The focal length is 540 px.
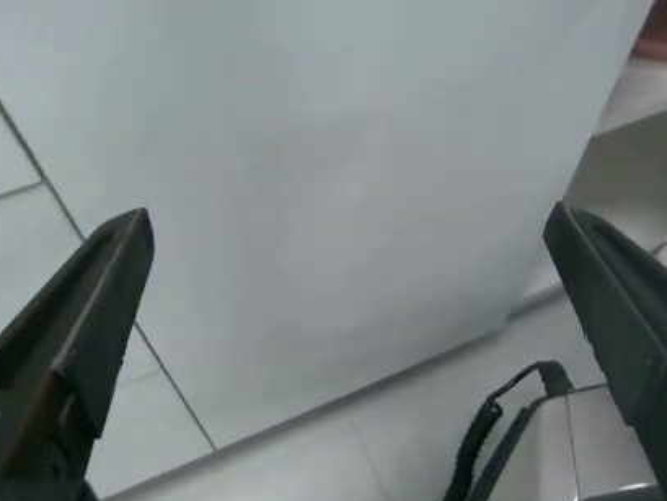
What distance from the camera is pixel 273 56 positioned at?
24.5cm

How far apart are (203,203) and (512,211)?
295 millimetres

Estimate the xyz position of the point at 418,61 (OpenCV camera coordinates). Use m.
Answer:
(0.045, -0.103, 0.290)

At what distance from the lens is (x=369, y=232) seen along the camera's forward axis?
0.394 m

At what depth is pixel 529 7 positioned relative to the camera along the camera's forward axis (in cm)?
29.8

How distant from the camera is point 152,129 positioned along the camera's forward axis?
0.245 m

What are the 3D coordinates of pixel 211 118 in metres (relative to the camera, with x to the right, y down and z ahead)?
(-0.060, -0.064, 0.255)

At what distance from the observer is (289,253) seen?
36.9 centimetres

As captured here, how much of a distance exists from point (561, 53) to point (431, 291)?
252mm

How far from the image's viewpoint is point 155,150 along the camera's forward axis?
0.254 meters

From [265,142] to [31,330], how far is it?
211 mm

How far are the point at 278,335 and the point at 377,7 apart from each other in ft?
0.921

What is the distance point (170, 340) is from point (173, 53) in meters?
0.226

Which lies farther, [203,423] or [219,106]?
[203,423]

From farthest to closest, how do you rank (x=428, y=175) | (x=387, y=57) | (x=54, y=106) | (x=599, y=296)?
1. (x=428, y=175)
2. (x=387, y=57)
3. (x=54, y=106)
4. (x=599, y=296)

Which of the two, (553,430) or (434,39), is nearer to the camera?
(434,39)

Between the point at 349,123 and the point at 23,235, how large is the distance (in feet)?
0.593

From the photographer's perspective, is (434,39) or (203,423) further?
(203,423)

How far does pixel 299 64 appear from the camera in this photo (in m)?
0.255

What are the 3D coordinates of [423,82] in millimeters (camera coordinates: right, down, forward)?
(50, -95, 303)

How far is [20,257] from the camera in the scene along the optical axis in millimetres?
264

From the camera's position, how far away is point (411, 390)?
73.7 cm

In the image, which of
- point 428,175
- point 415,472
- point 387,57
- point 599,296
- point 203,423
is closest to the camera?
point 599,296
